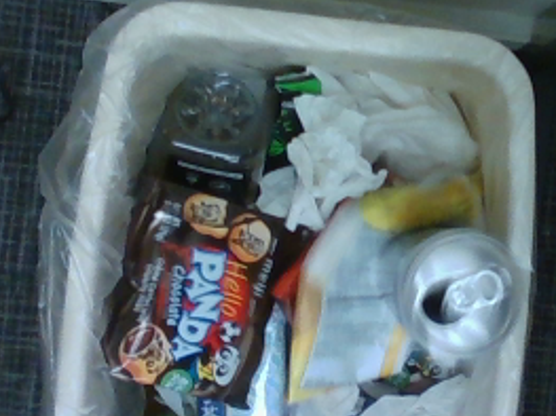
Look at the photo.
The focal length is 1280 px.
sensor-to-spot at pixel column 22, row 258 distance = 909mm
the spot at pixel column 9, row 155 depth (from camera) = 906mm
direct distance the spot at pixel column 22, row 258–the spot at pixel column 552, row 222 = 380mm
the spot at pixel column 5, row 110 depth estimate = 905mm
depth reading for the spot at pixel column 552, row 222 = 940mm
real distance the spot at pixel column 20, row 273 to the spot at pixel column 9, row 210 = 44mm
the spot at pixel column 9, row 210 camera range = 908mm
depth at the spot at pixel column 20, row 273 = 910mm
